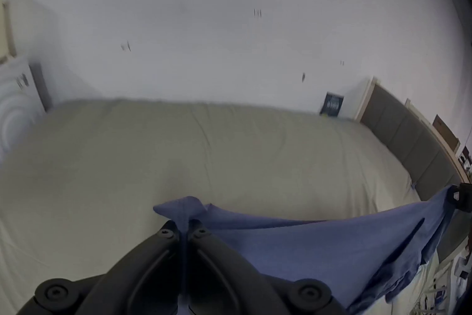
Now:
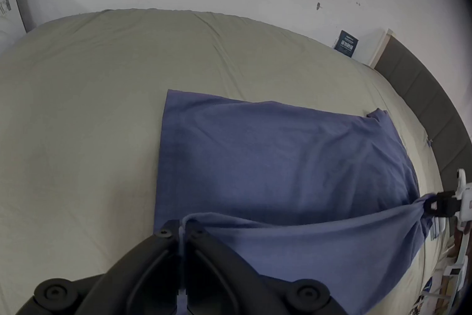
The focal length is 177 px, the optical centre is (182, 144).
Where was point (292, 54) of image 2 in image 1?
[268, 152]
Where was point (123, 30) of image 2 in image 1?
[136, 140]
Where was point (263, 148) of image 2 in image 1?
hidden
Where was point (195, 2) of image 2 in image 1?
[193, 90]
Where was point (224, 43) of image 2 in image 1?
[213, 156]
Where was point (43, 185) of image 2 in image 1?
hidden
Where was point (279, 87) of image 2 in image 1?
[247, 200]
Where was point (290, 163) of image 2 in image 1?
hidden
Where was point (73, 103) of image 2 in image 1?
[114, 221]
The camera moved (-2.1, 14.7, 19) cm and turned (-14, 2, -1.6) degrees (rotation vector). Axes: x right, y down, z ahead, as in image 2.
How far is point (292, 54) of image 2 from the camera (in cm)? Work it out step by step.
Same point in image 1: (268, 152)
Lens distortion: too large to triangulate
Depth by eye ≈ 39.5 cm
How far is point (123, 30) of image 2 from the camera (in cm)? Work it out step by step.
Same point in image 1: (136, 140)
Lens distortion: too large to triangulate
Depth by eye ≈ 40.8 cm
